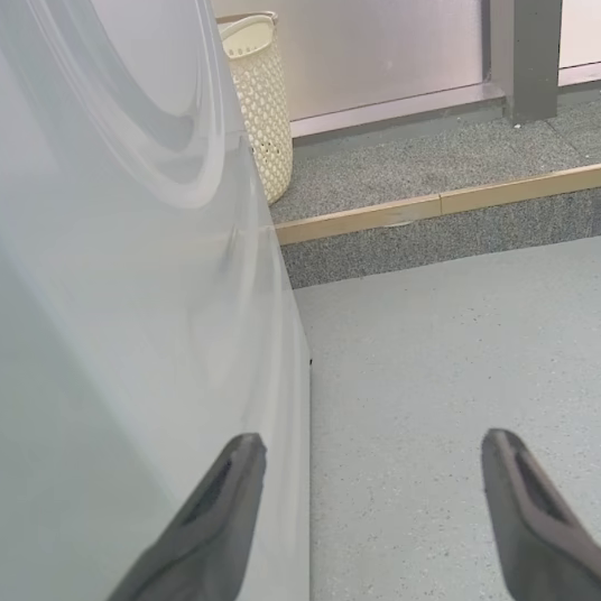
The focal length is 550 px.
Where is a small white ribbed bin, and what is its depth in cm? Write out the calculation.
Location: (248, 30)
Endpoints: (245, 14), (288, 184)
Span in the image = √((288 − 245)² + (184 − 14)²) = 175 px
Real span ≈ 24.5 cm
Depth = focal length × real span ÷ span in the image = 550 × 24.5 ÷ 175 = 77.0 cm
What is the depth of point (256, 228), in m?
0.53
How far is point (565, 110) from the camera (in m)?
1.01
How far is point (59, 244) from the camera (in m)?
0.19
